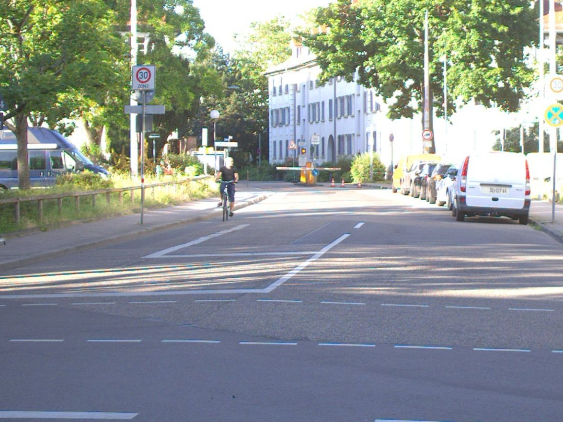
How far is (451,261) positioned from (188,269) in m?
4.29

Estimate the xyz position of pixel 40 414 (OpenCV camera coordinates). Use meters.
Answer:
(-1.50, 1.26, 10.31)

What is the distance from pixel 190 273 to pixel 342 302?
18.0 feet

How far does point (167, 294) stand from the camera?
20.0m

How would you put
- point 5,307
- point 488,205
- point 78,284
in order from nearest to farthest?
point 5,307, point 78,284, point 488,205

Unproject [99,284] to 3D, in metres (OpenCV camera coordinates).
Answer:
(-2.43, 0.98, 22.14)

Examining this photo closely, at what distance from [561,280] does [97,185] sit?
91.8ft

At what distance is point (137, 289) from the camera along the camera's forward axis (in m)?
20.9

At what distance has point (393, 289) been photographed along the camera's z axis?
20514 mm

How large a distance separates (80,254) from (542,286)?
10868mm

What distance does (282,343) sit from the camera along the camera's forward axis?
47.1 feet

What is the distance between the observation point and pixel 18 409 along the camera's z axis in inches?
412

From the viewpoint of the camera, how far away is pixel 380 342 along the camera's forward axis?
1450 cm

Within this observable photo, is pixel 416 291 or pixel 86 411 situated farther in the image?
pixel 416 291

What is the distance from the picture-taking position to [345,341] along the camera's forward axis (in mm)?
14633

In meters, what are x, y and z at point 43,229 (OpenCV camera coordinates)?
(-5.12, 0.40, 35.52)

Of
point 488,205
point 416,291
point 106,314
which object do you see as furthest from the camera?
point 488,205

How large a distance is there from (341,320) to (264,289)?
3829 mm

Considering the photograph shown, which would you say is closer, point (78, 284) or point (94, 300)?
point (94, 300)

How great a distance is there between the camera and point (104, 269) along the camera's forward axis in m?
25.3

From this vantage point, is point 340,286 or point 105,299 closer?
point 105,299

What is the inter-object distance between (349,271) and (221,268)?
2.25 meters

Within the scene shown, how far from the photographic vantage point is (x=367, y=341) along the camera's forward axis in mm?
14650
